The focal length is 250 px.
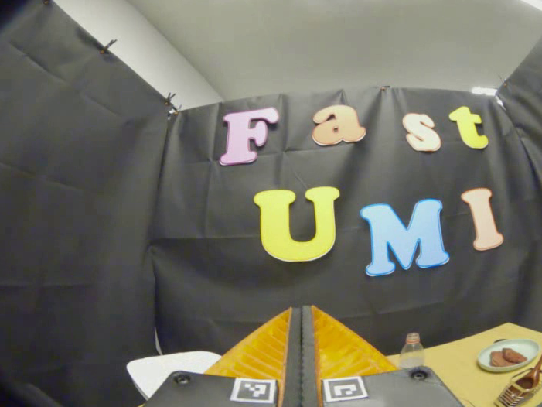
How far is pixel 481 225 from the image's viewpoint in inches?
27.63

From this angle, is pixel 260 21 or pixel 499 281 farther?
pixel 260 21

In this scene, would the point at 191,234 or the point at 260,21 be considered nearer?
the point at 191,234

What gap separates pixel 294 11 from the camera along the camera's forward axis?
1778mm

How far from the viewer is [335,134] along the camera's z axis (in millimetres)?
1069

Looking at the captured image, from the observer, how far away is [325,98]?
1.18 m

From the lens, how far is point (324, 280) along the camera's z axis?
87.0cm

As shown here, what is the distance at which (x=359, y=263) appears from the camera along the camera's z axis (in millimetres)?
853

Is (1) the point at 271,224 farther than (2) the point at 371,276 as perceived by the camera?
Yes

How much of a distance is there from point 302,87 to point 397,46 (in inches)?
55.77

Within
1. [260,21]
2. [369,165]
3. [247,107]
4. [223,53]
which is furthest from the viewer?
[223,53]

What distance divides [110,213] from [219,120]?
2.659 ft

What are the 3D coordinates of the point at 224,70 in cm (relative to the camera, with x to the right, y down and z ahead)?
(-67.4, -200.0, 282.9)

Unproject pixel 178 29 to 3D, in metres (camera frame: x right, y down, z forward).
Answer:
(-1.189, -2.320, 2.098)

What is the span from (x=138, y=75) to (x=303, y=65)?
7.069 ft

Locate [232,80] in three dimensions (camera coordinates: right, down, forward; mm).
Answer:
(-584, -1932, 3012)

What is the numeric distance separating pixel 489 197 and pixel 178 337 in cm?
152.6

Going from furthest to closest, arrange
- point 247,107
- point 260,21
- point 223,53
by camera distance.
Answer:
point 223,53, point 260,21, point 247,107

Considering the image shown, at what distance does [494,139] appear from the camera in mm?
783

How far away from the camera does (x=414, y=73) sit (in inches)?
81.81

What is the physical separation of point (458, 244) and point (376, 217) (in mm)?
362

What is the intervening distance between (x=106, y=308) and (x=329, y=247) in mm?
963

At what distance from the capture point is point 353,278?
83.9cm
